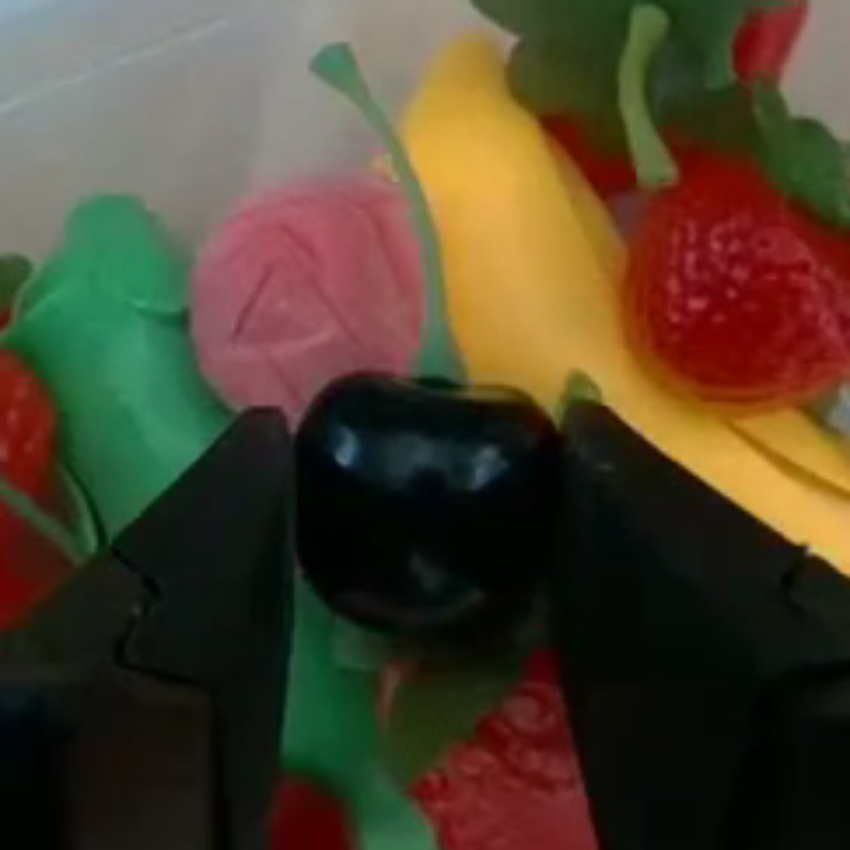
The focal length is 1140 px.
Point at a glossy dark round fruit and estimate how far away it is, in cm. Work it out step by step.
Location: (428, 459)
Edge pixels: (415, 634), (434, 383)
Span in pixels = sqrt((434 - 415)**2 + (634 - 383)**2) = 252 px
Real span ~ 2.1 cm
Depth = focal length * real span / span in pixels = 1140 * 2.1 / 252 = 9.5 cm
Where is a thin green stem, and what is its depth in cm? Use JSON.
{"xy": [435, 327], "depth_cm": 11.1}
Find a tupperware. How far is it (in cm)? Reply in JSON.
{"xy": [78, 75], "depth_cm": 17.6}
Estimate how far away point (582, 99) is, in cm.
12.0
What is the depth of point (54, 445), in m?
0.122
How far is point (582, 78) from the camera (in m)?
0.119
